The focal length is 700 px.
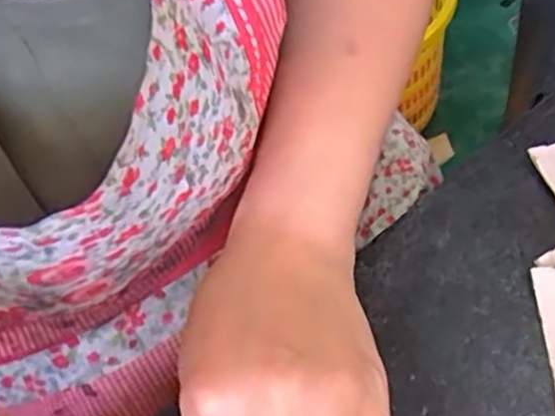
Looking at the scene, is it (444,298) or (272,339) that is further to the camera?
(444,298)

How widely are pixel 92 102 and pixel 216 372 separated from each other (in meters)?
0.096

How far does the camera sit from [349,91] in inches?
12.04

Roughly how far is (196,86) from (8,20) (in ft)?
0.175

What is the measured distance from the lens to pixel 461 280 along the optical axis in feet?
1.043

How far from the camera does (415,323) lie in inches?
12.19

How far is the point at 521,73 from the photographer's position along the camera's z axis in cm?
55.6

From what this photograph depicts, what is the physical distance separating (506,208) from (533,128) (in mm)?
60

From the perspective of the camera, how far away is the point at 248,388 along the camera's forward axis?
22.6cm

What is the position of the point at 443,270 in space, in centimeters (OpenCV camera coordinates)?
(7.9, 3.0, 32.4)

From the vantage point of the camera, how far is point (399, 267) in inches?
12.97

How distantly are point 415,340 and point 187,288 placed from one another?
0.110 metres

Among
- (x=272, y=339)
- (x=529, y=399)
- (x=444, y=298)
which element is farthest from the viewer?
(x=444, y=298)

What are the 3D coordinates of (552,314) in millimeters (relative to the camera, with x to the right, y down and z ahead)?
(119, 47, 289)

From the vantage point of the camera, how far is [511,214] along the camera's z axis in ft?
1.092

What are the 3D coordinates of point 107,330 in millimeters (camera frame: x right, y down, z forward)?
(-72, 55, 341)

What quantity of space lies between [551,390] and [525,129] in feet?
0.502

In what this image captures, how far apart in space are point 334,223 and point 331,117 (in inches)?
1.94

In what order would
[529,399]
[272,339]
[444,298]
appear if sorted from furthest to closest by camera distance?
[444,298], [529,399], [272,339]

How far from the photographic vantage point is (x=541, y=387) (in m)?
0.277

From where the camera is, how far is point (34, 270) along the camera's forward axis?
224mm
